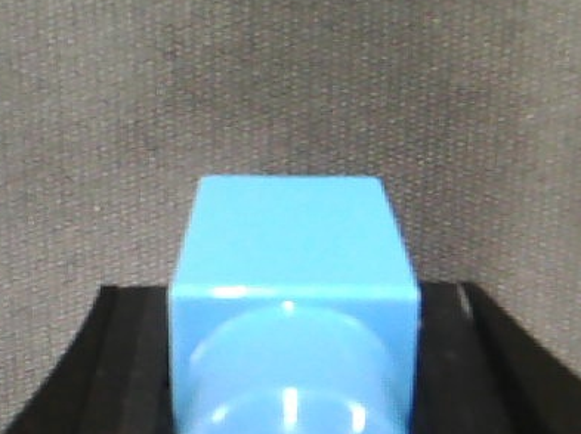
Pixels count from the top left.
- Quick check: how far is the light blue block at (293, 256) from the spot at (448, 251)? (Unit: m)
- 0.100 m
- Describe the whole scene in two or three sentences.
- A light blue block with a flat top and a shiny rounded part at the front is near the bottom of the view. Dark gripper fingers are on both sides of it. Behind it is a plain grey-brown surface with a woven texture.
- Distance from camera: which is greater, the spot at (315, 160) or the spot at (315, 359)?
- the spot at (315, 160)
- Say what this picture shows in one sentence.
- A light blue block with a rounded part facing the camera sits between two dark gripper fingers over a woven surface.
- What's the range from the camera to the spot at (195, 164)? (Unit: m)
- 0.183 m
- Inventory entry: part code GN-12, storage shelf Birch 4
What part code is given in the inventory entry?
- GN-12
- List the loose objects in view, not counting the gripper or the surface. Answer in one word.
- Block
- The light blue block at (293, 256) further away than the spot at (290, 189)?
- no
